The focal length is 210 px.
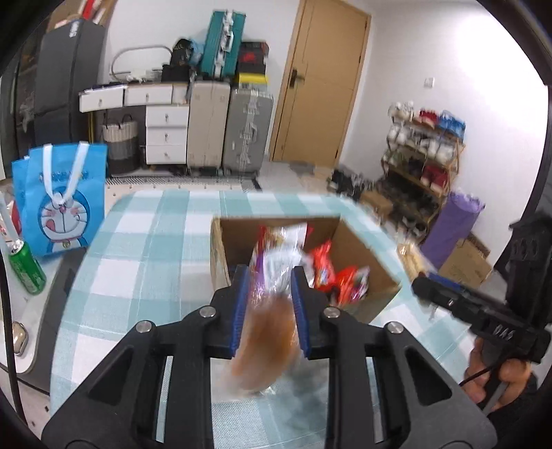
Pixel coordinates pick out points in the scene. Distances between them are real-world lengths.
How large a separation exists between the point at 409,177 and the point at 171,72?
253.0cm

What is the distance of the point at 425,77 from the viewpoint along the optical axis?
149.2cm

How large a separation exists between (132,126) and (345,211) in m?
2.187

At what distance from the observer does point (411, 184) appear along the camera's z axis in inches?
73.49

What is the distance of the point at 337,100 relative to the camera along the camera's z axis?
2574 millimetres

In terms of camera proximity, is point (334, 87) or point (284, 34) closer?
point (284, 34)

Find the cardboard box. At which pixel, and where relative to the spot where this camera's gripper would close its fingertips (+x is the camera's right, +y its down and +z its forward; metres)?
(358,255), offset (0.163, 0.037, 0.229)

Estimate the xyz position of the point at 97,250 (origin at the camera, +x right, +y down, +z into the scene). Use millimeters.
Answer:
(-396, 79, 367)

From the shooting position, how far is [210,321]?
6.9 cm

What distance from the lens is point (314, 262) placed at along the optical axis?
0.310 metres

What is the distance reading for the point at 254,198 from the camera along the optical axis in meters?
0.705

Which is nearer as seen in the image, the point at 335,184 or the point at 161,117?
the point at 161,117

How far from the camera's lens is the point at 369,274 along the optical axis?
0.328 m

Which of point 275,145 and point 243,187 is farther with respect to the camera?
point 275,145

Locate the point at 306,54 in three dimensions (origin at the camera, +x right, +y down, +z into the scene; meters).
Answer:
(0.470, -2.049, 2.101)

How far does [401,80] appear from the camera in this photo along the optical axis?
5.999 feet

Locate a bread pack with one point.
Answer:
[266,349]

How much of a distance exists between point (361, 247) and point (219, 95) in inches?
77.49

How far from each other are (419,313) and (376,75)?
3.073m
